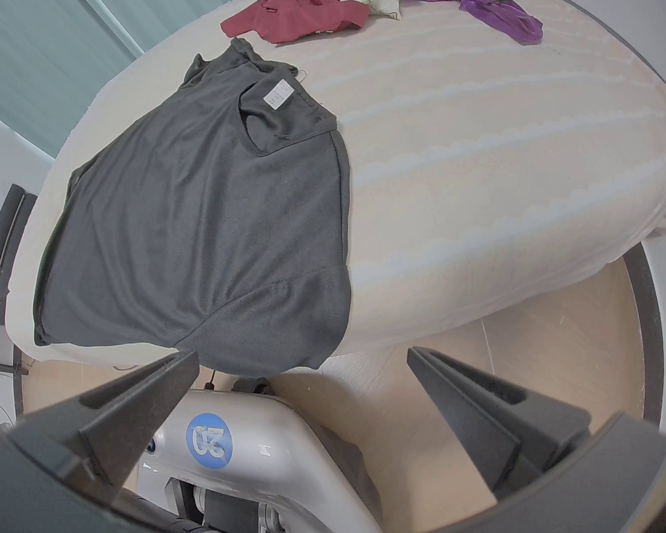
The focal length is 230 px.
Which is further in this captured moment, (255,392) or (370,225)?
(255,392)

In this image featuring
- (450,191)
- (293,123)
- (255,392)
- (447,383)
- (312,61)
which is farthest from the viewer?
(255,392)

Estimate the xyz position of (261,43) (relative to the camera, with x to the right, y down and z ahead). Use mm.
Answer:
(-120, -419, 298)

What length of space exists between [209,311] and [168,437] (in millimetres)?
357

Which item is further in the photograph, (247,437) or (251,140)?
(247,437)

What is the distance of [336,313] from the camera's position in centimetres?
16.4

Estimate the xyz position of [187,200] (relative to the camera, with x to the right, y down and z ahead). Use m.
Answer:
(-0.149, -0.066, 0.201)

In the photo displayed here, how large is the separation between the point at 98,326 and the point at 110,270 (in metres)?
0.08

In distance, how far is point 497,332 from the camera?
49.6 centimetres

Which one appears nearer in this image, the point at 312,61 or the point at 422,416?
the point at 312,61

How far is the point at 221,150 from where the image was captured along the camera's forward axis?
215 mm

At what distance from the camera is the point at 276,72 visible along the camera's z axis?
0.667 feet

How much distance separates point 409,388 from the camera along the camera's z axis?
1.651 ft

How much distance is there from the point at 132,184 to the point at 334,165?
0.30 metres

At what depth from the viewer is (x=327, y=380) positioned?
1.783 feet

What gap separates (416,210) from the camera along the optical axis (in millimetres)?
165

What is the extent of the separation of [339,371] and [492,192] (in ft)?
1.66

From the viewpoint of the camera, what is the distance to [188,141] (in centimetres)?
23.7

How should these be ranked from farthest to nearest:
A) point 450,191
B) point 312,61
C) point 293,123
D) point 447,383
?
point 312,61, point 293,123, point 450,191, point 447,383

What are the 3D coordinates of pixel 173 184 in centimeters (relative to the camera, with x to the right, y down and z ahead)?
(-18.4, -9.4, 21.6)

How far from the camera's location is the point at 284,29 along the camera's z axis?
24.3 centimetres

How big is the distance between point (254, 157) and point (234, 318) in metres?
0.15

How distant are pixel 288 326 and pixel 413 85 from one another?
26.7 cm
